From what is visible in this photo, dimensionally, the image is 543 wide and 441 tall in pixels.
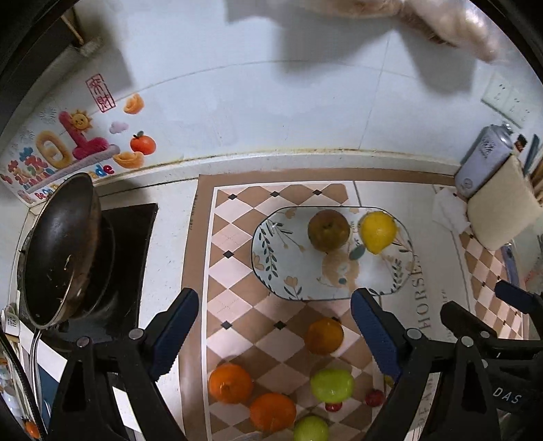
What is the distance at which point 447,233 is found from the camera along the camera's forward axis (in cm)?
34.6

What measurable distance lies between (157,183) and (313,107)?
0.379m

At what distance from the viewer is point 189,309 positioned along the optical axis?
97mm

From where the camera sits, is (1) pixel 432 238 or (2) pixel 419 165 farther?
(2) pixel 419 165

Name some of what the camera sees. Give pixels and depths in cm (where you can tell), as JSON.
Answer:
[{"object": "yellow lemon", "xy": [378, 232], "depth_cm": 29.8}, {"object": "brown fruit", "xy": [329, 230], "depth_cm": 29.7}, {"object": "oval floral plate", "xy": [289, 273], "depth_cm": 32.6}, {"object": "dark pan", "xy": [62, 249]}]

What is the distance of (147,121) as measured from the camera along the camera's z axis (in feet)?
1.024

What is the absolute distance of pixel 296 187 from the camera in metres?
0.416

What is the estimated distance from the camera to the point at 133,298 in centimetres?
31.5

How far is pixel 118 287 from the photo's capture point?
1.064 ft

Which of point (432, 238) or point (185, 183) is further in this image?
point (185, 183)

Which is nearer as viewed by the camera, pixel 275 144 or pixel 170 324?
pixel 170 324

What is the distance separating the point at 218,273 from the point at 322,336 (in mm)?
194

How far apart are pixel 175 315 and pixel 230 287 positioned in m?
0.253

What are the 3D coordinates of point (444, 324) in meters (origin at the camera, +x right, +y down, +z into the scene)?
(0.126, 0.073, 0.101)

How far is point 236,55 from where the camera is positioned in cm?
23.1

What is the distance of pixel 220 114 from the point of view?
0.328m

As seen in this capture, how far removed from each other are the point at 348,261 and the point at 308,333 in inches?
5.48

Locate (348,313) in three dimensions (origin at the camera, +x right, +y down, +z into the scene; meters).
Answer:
(0.121, 0.146, 0.293)
